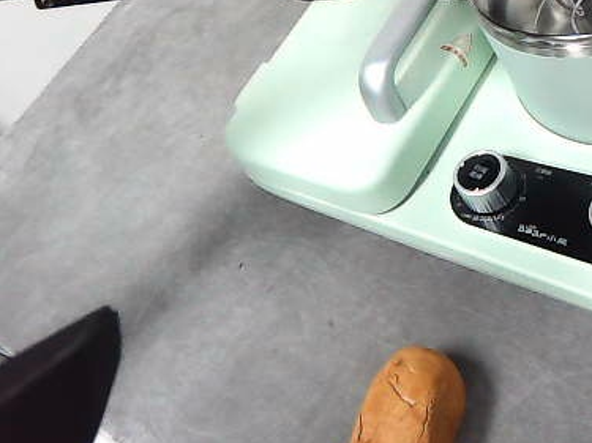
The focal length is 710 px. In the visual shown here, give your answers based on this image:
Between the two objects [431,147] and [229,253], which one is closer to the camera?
[431,147]

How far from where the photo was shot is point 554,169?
39.4cm

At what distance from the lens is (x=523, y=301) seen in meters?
0.429

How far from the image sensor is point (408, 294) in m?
0.477

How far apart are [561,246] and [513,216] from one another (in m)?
0.034

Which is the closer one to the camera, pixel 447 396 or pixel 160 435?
pixel 447 396

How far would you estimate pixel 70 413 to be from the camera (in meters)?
0.112

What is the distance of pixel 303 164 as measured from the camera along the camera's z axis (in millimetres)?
470

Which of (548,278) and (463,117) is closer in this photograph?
(548,278)

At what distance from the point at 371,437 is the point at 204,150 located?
1.207ft

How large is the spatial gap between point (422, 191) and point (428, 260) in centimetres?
6.1

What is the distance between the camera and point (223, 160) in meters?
0.659

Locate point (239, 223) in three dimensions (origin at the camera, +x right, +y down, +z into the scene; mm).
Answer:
(-47, 1, 602)

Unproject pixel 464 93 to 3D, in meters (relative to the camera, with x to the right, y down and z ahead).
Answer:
(0.110, -0.083, 0.451)

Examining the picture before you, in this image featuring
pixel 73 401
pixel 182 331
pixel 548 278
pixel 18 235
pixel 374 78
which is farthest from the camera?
pixel 18 235

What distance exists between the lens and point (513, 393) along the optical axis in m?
0.405

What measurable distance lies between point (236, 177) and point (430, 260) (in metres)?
0.221

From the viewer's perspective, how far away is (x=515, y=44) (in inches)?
13.89

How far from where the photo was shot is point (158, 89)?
2.568 ft

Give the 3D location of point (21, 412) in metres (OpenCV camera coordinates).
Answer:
(-0.035, 0.024, 0.099)

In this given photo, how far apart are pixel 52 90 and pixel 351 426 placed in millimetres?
640

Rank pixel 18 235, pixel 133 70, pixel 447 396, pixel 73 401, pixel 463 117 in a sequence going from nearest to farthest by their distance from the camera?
pixel 73 401
pixel 447 396
pixel 463 117
pixel 18 235
pixel 133 70

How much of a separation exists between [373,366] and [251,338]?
0.348ft
